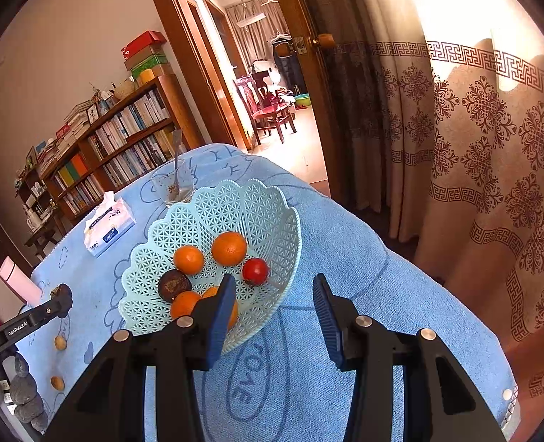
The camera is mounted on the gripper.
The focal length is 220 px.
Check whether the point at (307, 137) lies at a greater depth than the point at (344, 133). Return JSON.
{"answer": true}

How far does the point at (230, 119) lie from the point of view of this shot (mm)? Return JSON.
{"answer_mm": 1426}

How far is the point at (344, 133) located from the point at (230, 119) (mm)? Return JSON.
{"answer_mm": 853}

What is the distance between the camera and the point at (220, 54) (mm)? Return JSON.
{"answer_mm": 1976}

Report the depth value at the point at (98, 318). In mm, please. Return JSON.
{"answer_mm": 241}

